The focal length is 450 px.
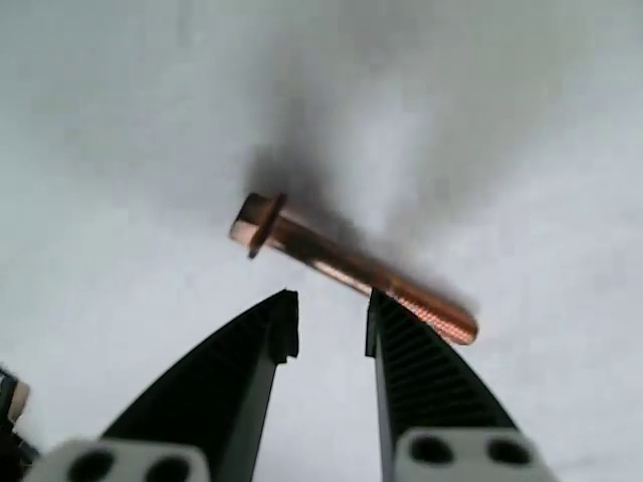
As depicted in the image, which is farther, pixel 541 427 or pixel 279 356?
pixel 541 427

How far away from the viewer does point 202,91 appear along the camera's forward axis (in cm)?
12.3

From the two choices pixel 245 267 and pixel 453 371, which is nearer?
pixel 453 371

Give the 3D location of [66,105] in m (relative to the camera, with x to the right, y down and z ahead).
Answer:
(-0.076, -0.040, 0.135)

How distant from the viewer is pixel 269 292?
15.3 centimetres

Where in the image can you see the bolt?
[351,267]

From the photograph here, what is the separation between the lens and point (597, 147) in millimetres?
108

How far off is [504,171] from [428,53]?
0.115ft

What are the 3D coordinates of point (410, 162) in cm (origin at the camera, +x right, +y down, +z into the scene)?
(2.3, -2.1, 12.0)

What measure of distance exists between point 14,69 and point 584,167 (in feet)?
0.520

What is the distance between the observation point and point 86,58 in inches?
4.95

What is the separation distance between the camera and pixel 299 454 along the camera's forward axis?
0.632 feet

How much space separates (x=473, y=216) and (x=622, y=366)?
6.6 centimetres

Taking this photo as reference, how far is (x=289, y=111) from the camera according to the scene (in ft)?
0.395

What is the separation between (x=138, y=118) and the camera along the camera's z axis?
0.131 m

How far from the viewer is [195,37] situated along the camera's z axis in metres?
0.117

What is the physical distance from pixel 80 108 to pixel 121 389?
0.124 metres

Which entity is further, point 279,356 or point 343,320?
point 343,320
